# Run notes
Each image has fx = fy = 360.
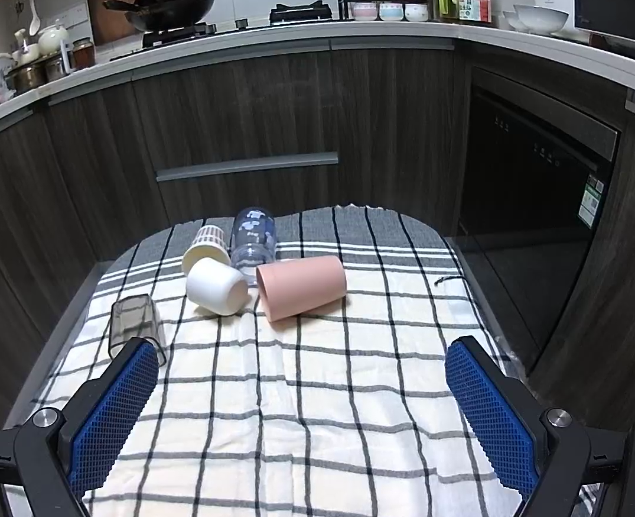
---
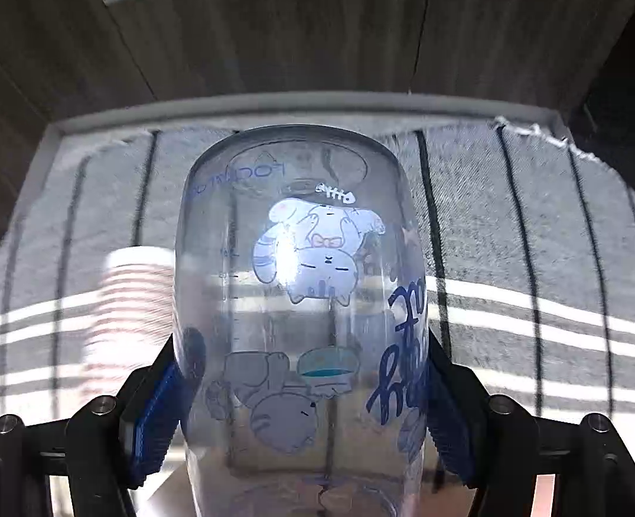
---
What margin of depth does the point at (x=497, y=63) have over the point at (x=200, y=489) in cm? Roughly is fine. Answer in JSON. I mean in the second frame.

{"result_cm": 52}

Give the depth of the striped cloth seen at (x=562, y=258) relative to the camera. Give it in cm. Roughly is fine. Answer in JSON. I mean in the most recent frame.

{"result_cm": 19}

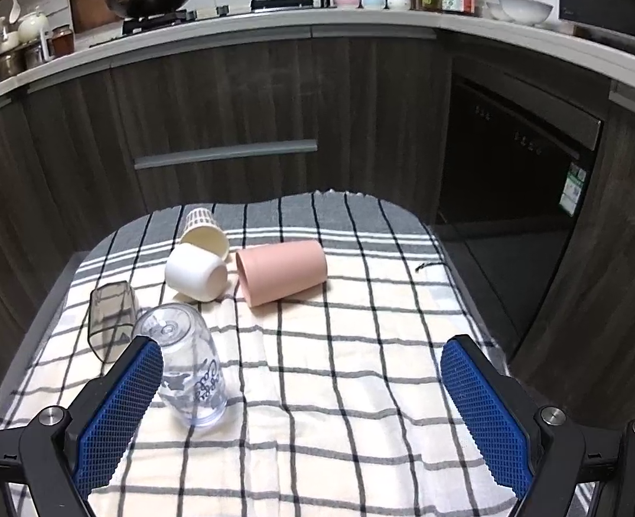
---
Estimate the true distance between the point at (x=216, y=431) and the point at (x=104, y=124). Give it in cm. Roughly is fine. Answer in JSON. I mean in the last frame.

{"result_cm": 100}

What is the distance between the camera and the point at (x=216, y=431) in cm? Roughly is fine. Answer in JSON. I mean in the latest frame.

{"result_cm": 32}

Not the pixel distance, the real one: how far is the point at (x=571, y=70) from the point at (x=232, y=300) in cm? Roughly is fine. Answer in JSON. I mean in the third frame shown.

{"result_cm": 63}

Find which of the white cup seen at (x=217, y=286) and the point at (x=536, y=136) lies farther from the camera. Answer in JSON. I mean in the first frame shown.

{"result": "point at (x=536, y=136)"}

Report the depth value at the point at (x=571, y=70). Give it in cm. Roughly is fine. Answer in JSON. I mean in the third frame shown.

{"result_cm": 42}

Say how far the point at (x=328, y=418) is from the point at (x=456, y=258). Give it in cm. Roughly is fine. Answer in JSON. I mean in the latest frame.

{"result_cm": 86}

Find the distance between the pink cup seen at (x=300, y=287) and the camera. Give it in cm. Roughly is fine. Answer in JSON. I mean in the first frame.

{"result_cm": 44}

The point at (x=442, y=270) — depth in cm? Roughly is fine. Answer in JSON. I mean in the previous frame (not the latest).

{"result_cm": 19}

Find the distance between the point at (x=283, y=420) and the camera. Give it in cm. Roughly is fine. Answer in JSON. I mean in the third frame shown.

{"result_cm": 33}

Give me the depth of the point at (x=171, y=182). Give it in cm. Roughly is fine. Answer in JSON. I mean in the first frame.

{"result_cm": 108}

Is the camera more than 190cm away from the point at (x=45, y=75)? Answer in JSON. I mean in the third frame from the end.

{"result": false}

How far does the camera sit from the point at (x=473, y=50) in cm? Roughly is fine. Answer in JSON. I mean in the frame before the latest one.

{"result_cm": 58}

